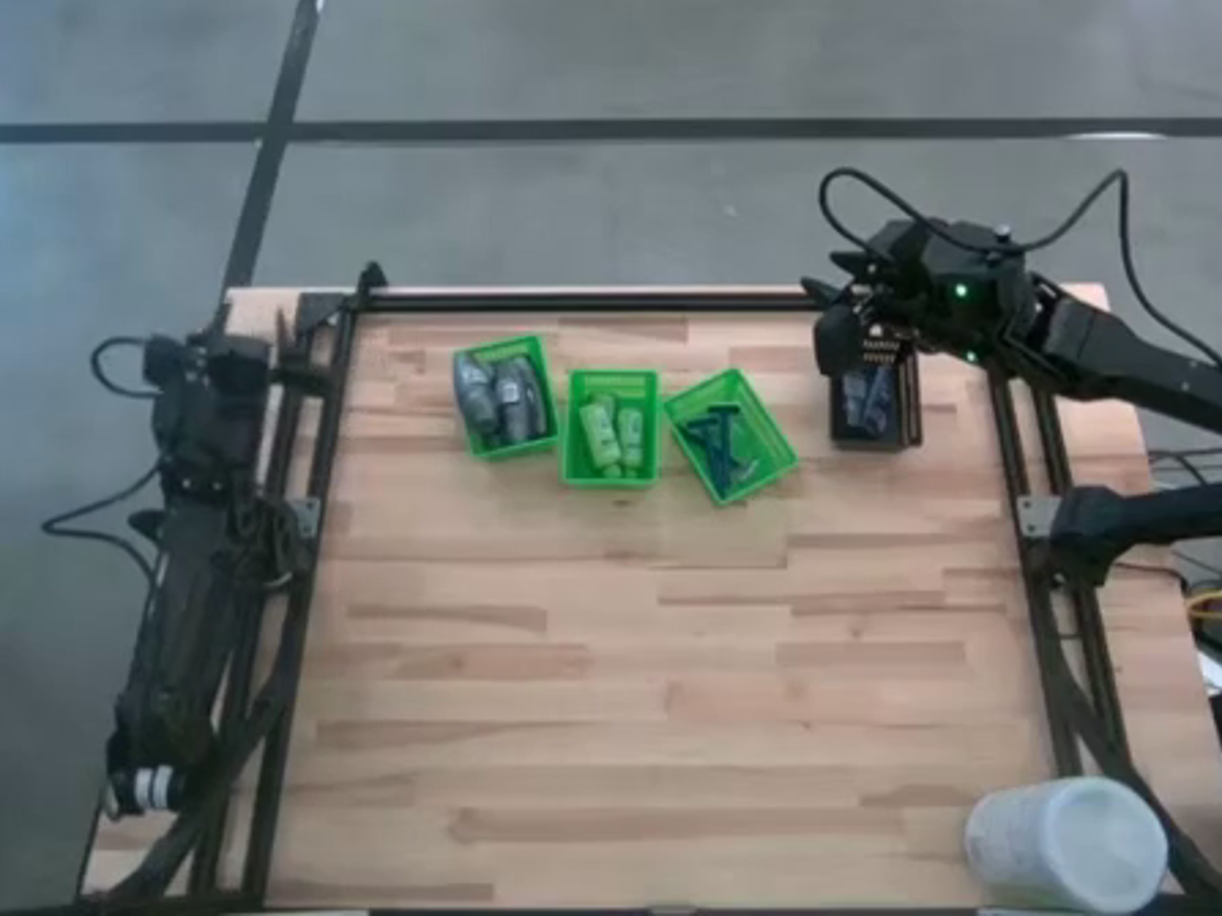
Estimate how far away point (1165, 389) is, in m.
0.678
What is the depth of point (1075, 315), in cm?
70.6
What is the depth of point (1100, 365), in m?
0.687
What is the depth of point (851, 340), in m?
0.786
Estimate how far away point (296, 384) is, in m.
0.952
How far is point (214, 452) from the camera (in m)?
0.847
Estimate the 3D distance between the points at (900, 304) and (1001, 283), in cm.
10.5
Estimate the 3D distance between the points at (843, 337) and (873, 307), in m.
0.059
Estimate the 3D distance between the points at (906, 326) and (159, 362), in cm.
74.7
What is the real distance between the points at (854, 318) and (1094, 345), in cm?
19.4
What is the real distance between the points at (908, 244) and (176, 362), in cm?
73.4
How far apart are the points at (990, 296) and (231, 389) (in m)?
0.734
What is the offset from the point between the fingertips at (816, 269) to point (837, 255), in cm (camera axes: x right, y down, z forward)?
2.1, -1.3, -0.3
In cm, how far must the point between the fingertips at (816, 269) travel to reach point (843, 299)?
8.2
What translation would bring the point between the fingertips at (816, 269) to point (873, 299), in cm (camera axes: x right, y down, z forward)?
3.9, 4.0, -7.1
